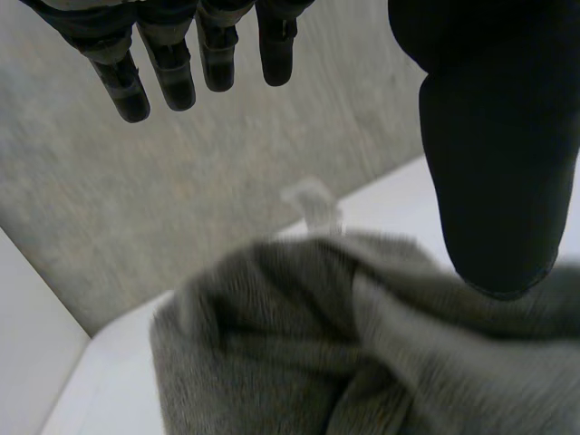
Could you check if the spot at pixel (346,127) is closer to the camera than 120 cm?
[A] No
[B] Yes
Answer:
B
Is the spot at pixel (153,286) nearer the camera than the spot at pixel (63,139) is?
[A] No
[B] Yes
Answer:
A
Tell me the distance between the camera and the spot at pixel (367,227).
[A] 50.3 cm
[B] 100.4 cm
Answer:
A
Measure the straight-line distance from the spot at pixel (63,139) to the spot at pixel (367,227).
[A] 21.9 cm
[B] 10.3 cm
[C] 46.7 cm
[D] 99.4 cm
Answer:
C
